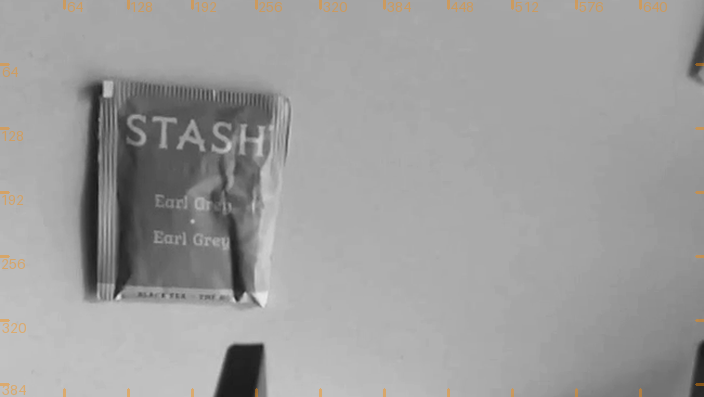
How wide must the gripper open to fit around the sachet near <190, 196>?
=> Probably around 6.5 centimetres.
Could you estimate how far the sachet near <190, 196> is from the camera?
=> Roughly 28.1 centimetres from the viewpoint.
